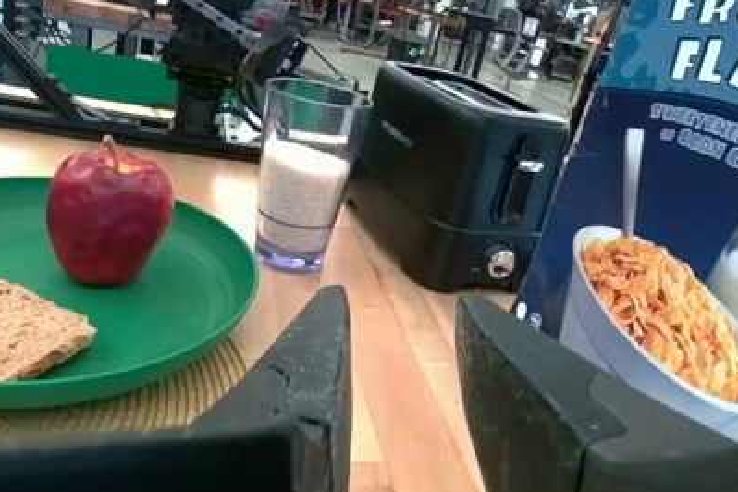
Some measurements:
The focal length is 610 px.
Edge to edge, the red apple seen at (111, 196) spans 6.8 centimetres.
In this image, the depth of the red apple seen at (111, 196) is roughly 35.6 centimetres.
